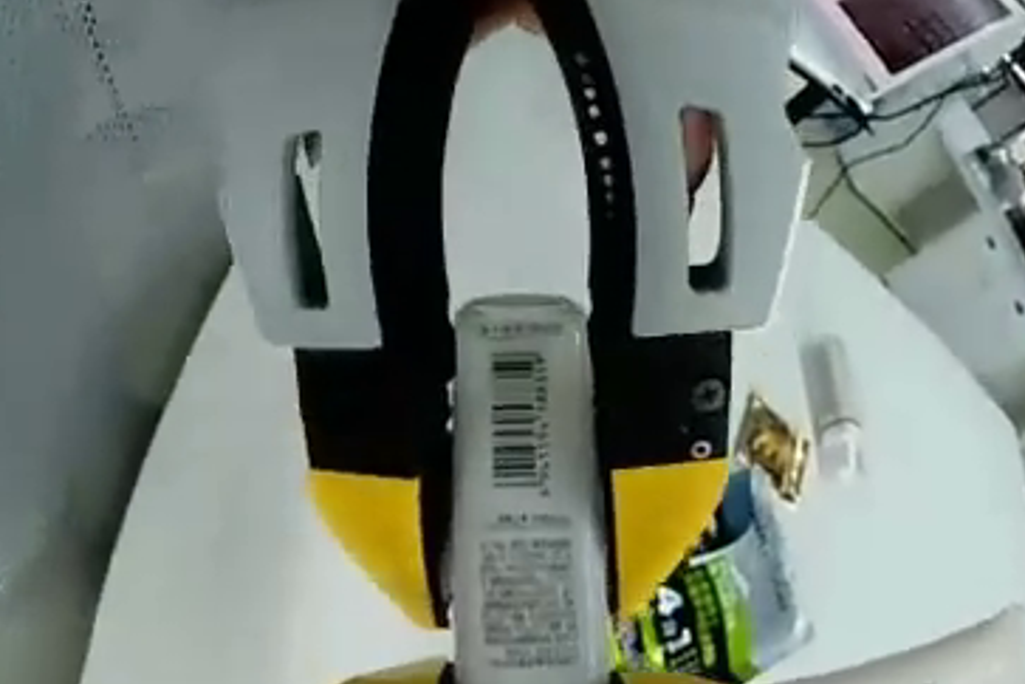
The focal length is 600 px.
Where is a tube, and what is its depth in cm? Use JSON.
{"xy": [526, 555], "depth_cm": 10.8}
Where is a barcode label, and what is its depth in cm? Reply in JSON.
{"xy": [520, 371], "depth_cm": 12.0}
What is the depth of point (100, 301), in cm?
20.0
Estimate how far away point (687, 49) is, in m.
0.068
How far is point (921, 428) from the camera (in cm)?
56.1
